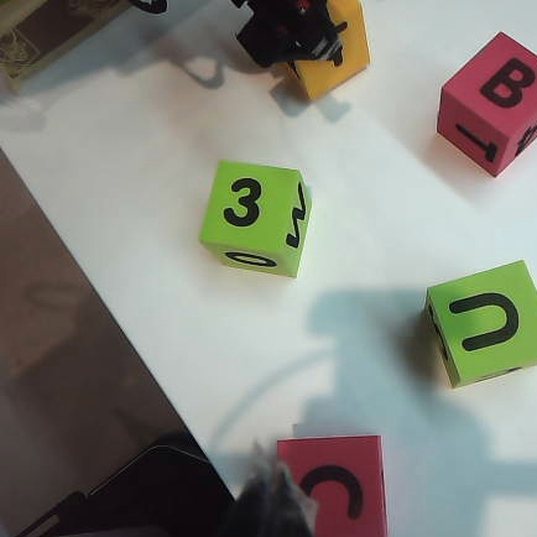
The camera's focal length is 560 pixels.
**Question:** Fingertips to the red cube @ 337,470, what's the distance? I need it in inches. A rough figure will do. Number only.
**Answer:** 7

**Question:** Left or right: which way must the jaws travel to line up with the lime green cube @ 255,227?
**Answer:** left

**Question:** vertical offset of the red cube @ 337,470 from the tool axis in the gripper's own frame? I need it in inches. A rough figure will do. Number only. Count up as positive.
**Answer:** -6

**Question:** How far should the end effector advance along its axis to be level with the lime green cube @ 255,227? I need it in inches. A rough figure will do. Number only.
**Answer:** 9

